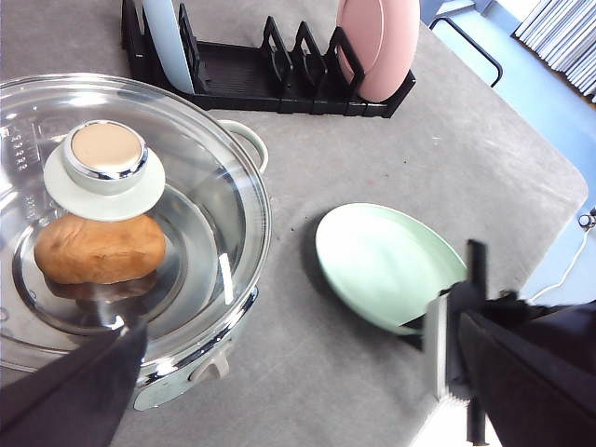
### what is distance of point (192, 20) to the camera
1) 0.663 metres 2) 0.984 metres 3) 0.447 metres
1

### How far would I have to move to get from point (170, 359) to point (192, 20) in a straight line?
1) 0.570 metres 2) 0.301 metres
1

### What's the distance from my viewpoint to point (240, 303)?
1) 0.303 metres 2) 1.141 metres 3) 0.588 metres
1

### How much greater is the camera distance to point (479, 115) than to point (382, 308)?
1) 0.324 metres 2) 0.130 metres 3) 0.205 metres
1

### 0.65 metres: is point (170, 359) farther than that from the camera?
1) Yes 2) No
2

